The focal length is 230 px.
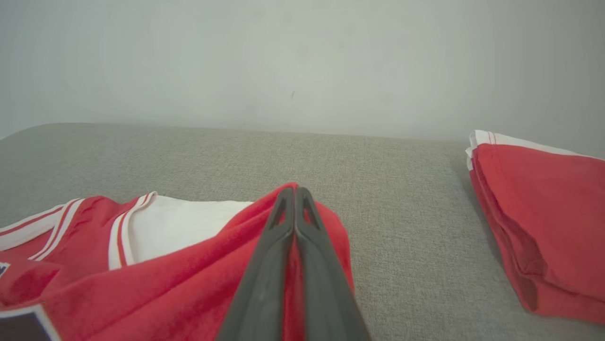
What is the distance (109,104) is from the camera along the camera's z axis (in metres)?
0.549

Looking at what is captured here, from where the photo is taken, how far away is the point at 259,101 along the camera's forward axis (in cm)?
46.6

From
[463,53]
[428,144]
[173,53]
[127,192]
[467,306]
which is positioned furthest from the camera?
[173,53]

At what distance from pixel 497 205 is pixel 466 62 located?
289mm

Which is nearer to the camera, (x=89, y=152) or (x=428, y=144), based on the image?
(x=428, y=144)

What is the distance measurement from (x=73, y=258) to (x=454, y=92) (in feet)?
1.766

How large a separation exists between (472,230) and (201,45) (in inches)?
19.69

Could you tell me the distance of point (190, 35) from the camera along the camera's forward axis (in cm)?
40.9

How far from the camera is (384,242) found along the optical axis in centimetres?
18.8

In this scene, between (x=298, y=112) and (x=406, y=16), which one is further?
(x=298, y=112)

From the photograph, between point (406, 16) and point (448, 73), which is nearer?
point (406, 16)

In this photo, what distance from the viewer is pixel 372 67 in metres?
0.383

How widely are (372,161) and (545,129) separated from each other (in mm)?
367

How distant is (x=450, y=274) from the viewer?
165 mm

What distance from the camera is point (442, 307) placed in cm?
15.0

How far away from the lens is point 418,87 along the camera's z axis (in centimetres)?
38.8

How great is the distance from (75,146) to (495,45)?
0.683m

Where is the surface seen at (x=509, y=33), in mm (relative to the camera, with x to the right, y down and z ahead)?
(298, -223, 313)

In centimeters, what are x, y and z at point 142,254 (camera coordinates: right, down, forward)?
(-13.1, 5.3, 18.4)

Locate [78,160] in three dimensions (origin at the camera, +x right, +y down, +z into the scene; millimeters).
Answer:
(-330, -41, 324)

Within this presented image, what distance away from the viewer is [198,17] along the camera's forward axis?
0.387 metres

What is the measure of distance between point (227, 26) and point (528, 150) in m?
0.455

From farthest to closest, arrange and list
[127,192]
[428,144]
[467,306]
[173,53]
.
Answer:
1. [173,53]
2. [428,144]
3. [127,192]
4. [467,306]
